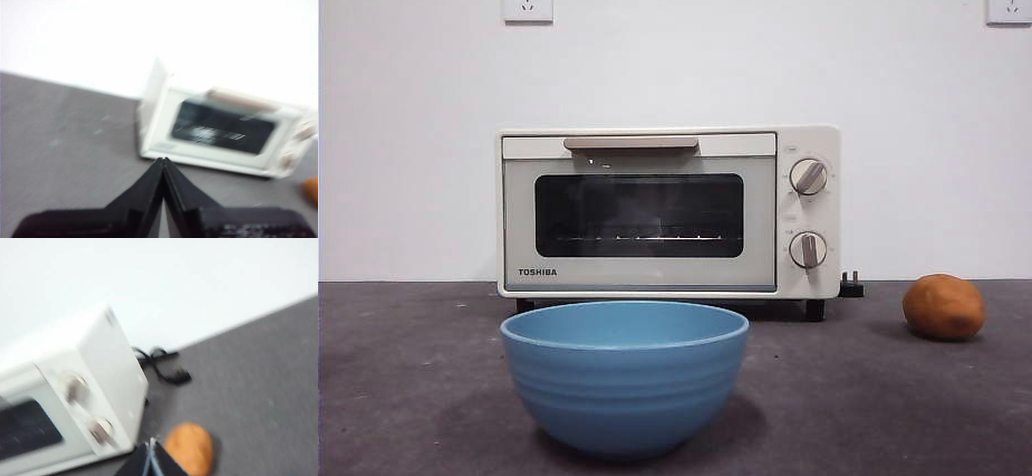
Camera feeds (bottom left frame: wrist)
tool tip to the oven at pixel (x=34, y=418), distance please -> 36.2 centimeters.
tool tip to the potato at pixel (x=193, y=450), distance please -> 24.9 centimeters.
